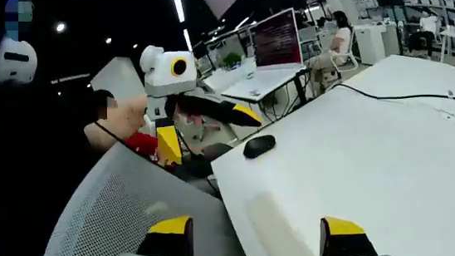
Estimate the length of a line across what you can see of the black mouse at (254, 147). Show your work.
True size ~ 9.6 cm
Endpoints: (243, 153), (274, 138)
Size in pixels = sqrt((274 - 243)**2 + (153 - 138)**2) = 34 px
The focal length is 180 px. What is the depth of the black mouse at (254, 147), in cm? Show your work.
Distance from the camera = focal length * true size / size in pixels = 180 * 9.6 / 34 = 50.8 cm
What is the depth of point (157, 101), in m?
0.226
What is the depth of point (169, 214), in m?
0.242
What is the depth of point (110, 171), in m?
0.194
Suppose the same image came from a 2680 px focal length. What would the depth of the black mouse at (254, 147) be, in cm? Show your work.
Distance from the camera = focal length * true size / size in pixels = 2680 * 9.6 / 34 = 756.7 cm
